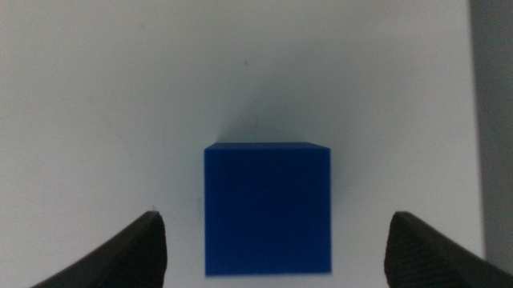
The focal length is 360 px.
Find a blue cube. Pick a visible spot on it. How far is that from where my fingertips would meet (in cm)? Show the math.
Where the fingertips would meet: at (276, 239), depth ≈ 11.9 cm
Blue cube: at (268, 211), depth ≈ 13.4 cm
Ahead = object depth - fingertip depth = 13.4 - 11.9 = 1.5 cm
Right of the fingertips ≈ -0.2 cm
Down from the fingertips ≈ -0.6 cm
Total distance = √(ahead² + right² + down²) = √(1.5² + (-0.2)² + (-0.6)²) = 1.6 cm
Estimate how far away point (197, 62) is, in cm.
18.9
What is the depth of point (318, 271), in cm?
13.6
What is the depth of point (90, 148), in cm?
18.9
